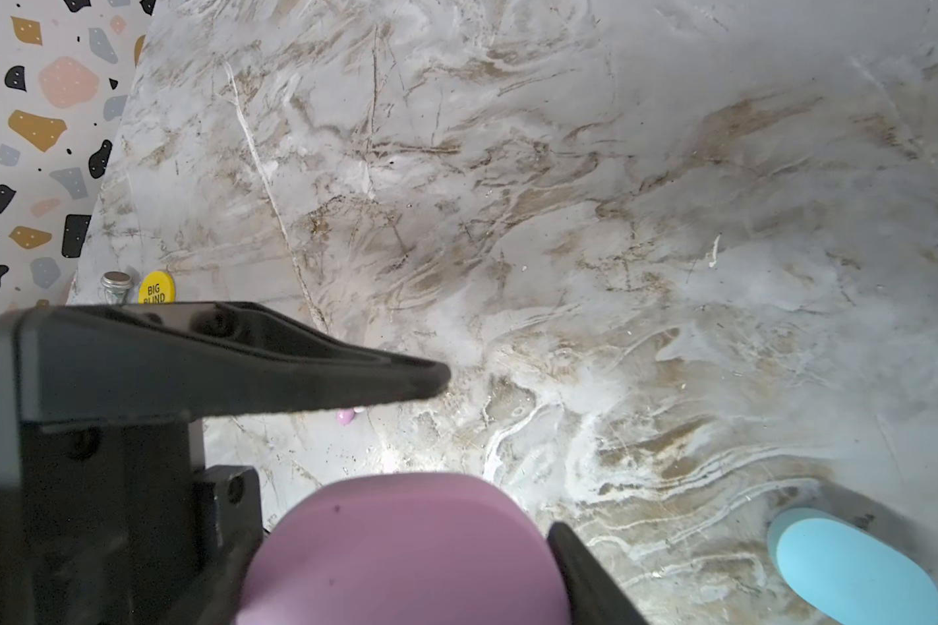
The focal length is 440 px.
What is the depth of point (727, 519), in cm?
24.7
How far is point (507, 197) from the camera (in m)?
0.319
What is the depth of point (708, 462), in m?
0.253
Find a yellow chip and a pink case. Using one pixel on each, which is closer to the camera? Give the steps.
Yellow chip: at (155, 288), depth ≈ 46.6 cm
Pink case: at (398, 588), depth ≈ 7.5 cm
Compare the depths: 7.5 < 46.6
Answer: pink case
